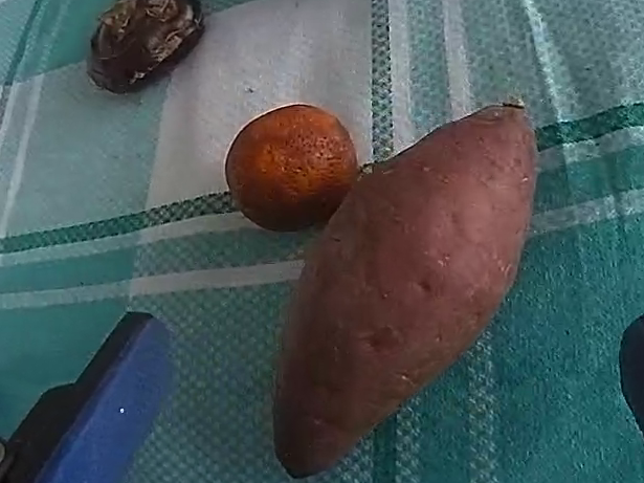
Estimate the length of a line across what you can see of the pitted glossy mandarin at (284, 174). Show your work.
Physical size ≈ 3.2 cm
Edge pixels: (253, 222), (327, 111)
Size in pixels = √((327 - 253)² + (222 - 111)²) = 133 px
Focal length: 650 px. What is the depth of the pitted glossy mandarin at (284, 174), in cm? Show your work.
Depth = focal length · physical size / size in pixels = 650 · 3.2 / 133 = 15.6 cm
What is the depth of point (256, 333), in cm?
15.8
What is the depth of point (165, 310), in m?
0.169
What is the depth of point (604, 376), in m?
0.125
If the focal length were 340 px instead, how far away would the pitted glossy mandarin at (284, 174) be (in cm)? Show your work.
Depth = focal length · physical size / size in pixels = 340 · 3.2 / 133 = 8.2 cm
